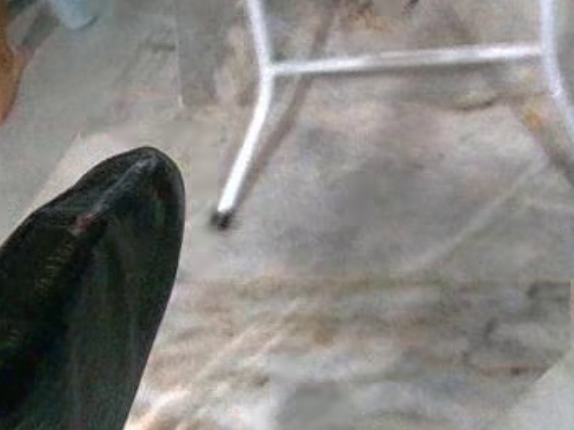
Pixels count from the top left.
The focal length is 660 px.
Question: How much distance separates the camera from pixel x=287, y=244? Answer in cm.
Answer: around 94.2 cm

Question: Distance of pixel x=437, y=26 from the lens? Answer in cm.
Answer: around 104.3 cm

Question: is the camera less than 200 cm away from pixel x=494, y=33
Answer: yes

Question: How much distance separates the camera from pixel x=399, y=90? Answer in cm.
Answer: around 100.0 cm

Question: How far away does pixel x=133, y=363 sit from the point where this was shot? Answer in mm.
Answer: around 93 mm

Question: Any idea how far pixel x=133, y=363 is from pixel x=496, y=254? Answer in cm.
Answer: around 80.3 cm

